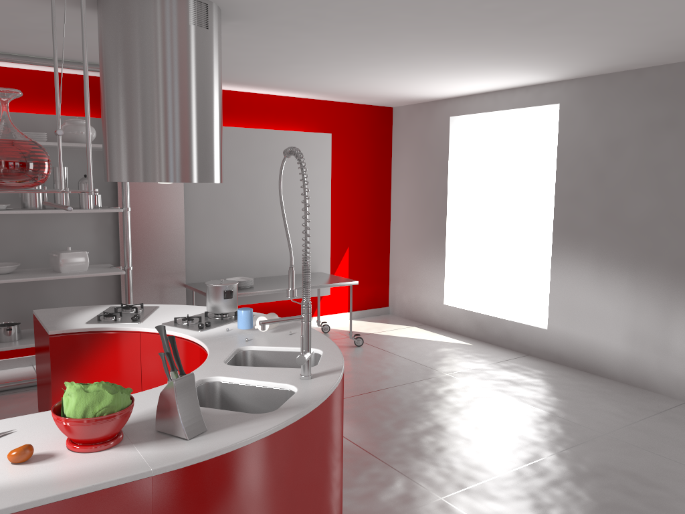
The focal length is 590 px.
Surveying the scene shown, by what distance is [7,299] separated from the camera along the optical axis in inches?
194

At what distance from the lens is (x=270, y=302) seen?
6659 millimetres

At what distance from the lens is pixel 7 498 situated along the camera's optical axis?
4.77 ft

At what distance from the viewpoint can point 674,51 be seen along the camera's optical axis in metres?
4.15

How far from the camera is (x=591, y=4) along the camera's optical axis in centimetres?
310

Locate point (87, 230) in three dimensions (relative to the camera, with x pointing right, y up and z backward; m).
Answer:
(-2.24, 0.23, -5.22)

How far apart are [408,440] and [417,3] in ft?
8.65

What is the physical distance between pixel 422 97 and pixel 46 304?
4263 mm

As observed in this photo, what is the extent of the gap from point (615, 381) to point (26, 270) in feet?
16.5

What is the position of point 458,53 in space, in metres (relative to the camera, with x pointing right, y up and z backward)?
(0.84, 1.47, -4.29)

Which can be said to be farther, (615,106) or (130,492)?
(615,106)

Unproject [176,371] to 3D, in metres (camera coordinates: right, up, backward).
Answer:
(-0.51, -0.35, -1.84)

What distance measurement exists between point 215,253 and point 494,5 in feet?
12.1

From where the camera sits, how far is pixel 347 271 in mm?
7209

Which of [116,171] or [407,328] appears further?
[407,328]

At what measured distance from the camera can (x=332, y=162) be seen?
6.92 metres

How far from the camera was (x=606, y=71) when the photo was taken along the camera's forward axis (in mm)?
4925

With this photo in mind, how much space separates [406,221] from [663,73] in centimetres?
330

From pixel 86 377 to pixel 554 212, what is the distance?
420 cm

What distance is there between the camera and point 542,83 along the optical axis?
552 cm

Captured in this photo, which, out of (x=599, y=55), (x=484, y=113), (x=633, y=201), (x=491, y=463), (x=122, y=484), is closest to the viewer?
(x=122, y=484)

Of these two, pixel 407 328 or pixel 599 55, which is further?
pixel 407 328

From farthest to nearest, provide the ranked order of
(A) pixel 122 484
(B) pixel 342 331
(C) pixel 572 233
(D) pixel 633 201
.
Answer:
(B) pixel 342 331, (C) pixel 572 233, (D) pixel 633 201, (A) pixel 122 484
